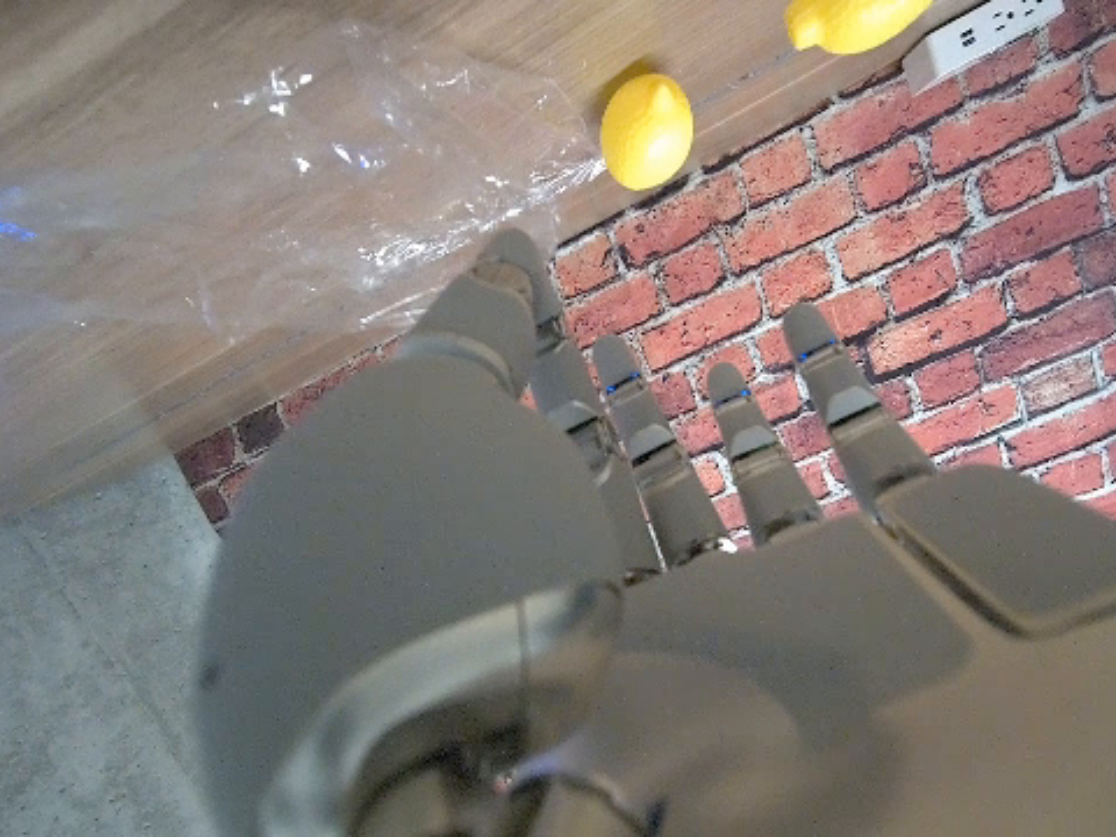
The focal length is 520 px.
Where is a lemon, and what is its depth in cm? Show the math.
Pixel: (647, 117)
Edge pixels: (601, 132), (691, 132)
Size in the image = 691 - 601 = 90 px
Physical size: about 5.8 cm
Distance from the camera = focal length * physical size / size in the image = 520 * 5.8 / 90 = 33.5 cm
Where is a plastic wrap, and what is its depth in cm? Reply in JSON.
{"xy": [403, 147], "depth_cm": 27.6}
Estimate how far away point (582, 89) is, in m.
0.311
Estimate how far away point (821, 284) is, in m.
0.729
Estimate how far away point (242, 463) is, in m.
0.859
